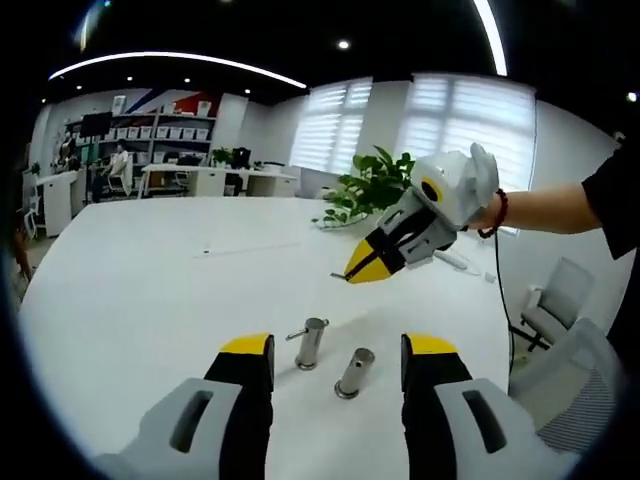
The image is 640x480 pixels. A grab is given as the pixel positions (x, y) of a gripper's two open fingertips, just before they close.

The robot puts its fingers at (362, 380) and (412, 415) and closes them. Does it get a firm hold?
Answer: No

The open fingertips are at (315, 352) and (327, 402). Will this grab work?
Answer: No

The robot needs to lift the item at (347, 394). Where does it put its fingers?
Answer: [[335, 378], [372, 367]]

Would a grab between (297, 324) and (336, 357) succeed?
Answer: Yes

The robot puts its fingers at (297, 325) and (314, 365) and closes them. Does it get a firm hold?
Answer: Yes

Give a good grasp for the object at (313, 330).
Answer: [[283, 334], [336, 354]]

